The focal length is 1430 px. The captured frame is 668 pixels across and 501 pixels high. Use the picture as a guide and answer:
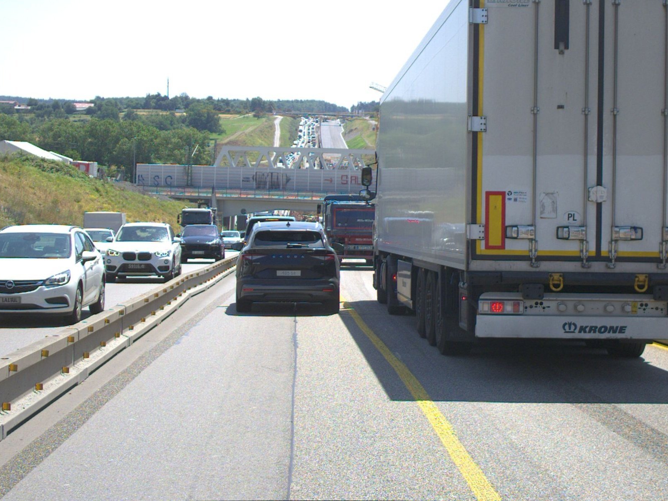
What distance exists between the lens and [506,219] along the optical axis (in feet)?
44.3

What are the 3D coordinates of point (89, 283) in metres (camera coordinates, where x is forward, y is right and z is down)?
(21.88, -3.75, 0.51)

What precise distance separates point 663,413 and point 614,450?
2167 mm

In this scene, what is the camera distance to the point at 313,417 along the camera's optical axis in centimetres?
1132

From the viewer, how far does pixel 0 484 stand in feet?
27.2

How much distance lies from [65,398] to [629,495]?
5473mm

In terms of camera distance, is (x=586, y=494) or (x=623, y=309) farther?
(x=623, y=309)

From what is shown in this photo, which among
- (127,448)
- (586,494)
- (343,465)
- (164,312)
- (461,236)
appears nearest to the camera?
(586,494)

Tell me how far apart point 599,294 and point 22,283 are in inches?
390

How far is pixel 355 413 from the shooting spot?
1177cm

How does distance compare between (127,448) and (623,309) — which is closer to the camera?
(127,448)

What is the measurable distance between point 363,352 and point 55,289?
630 cm

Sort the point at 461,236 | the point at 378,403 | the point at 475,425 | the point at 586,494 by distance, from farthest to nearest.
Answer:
the point at 461,236, the point at 378,403, the point at 475,425, the point at 586,494

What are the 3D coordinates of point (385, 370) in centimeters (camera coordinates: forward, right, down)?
(1500, 55, 125)

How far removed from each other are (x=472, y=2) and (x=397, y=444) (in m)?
6.22

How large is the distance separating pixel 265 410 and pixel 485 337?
4.97m

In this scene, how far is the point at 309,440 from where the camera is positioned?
1015cm

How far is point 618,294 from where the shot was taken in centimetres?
1541

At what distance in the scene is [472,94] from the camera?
1461 cm

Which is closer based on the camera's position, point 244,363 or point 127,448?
point 127,448

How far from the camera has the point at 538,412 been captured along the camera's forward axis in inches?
472

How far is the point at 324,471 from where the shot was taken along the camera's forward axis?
8.80m

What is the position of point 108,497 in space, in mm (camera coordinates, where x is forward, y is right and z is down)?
(7983, -1263, 1370)
